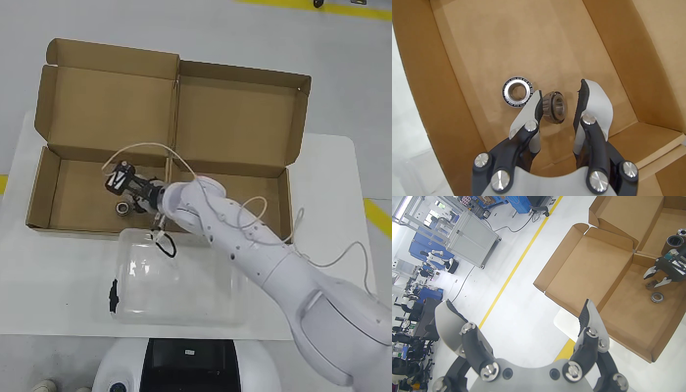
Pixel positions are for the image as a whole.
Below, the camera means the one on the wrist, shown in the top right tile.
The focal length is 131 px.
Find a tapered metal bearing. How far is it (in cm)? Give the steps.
Position in the image: (553, 107)
Opposite edges: (555, 91), (555, 123)
Size in the image = 123 - 91 = 32 px
Actual size ≈ 3.2 cm
Depth = focal length * actual size / size in the image = 131 * 3.2 / 32 = 13.1 cm
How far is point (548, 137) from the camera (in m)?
0.165
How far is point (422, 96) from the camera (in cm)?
11.0
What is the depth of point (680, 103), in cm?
10.8
